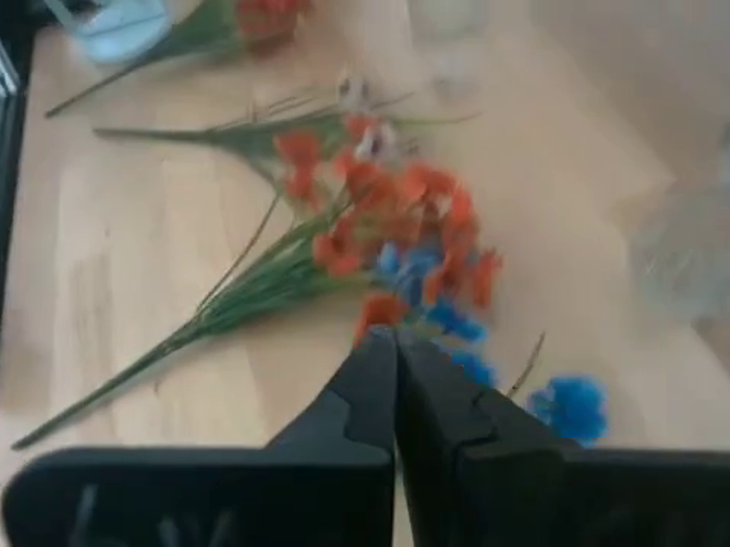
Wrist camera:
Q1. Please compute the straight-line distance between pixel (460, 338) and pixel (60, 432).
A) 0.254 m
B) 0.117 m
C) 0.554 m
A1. A

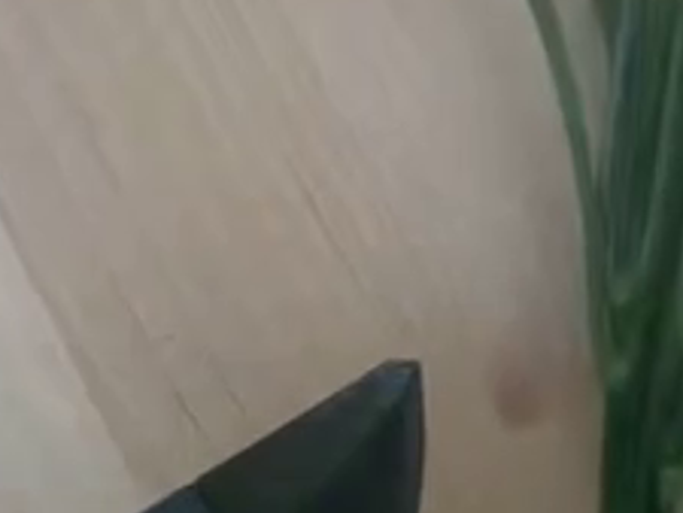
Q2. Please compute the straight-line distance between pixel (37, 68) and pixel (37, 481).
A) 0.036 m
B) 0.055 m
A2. B

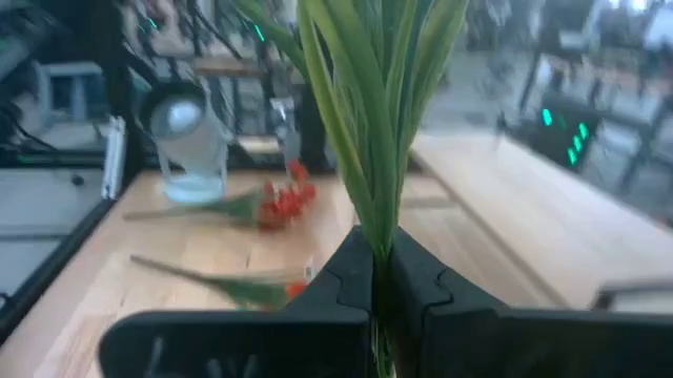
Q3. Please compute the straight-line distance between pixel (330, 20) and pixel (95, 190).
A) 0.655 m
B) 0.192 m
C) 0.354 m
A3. A

